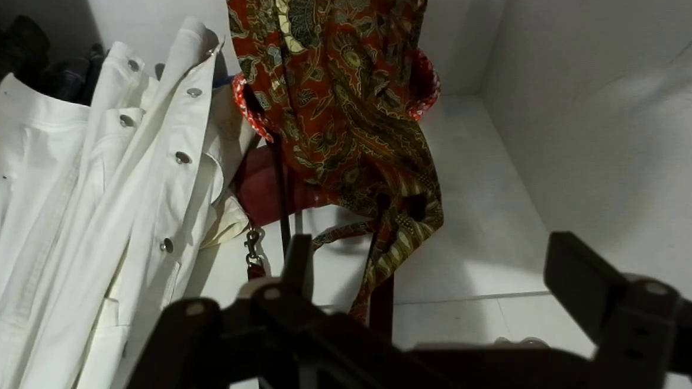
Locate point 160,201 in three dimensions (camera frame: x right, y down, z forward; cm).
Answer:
(-19.0, 0.7, 44.6)

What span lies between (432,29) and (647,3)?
0.378 meters

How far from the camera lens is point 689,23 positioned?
1.278 feet

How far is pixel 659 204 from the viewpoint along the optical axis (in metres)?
0.439

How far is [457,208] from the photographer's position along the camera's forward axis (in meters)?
0.670

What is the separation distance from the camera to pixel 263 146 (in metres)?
0.724

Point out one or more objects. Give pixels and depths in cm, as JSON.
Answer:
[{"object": "cloth bag", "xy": [350, 96], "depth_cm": 53.1}, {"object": "strap", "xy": [382, 309], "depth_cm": 49.6}]

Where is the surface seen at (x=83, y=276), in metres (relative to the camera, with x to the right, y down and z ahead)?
(-0.241, 0.076, 0.400)

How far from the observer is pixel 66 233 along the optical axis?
441 mm

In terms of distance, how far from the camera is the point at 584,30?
54.0 centimetres

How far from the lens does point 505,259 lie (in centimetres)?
60.5

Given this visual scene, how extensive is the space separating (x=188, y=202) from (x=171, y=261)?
0.215 feet

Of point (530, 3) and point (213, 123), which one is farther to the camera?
point (530, 3)

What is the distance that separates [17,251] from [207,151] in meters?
0.219

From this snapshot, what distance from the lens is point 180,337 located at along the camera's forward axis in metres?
0.098

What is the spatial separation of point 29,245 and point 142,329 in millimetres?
152

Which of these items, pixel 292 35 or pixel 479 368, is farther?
pixel 292 35

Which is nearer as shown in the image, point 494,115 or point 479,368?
point 479,368
